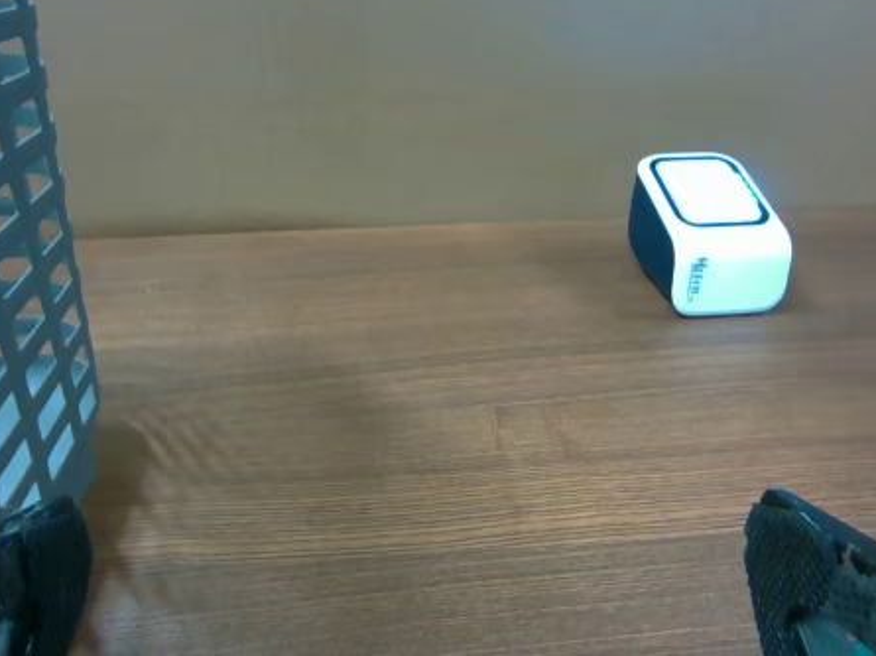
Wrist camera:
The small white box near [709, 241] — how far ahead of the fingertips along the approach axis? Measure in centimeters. 35.3
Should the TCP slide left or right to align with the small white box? right
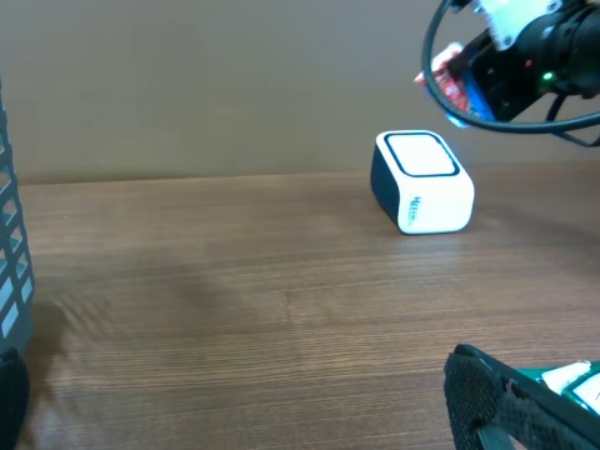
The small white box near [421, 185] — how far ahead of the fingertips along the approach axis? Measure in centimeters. 35.3
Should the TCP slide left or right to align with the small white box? right
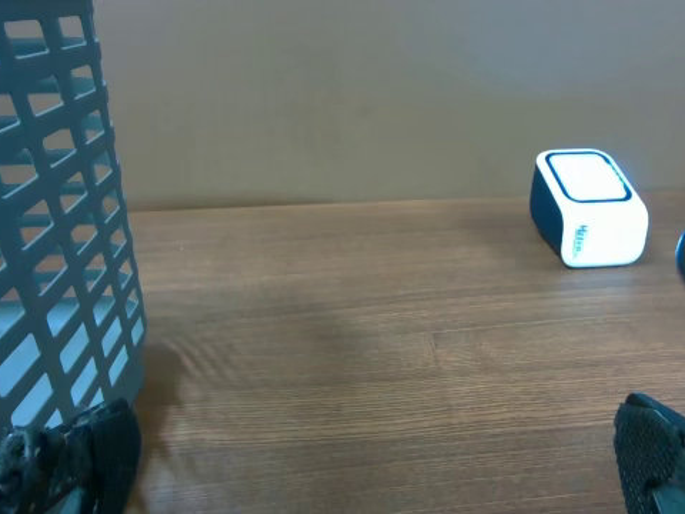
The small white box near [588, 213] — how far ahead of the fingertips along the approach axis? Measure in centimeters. 35.1
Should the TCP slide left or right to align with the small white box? right
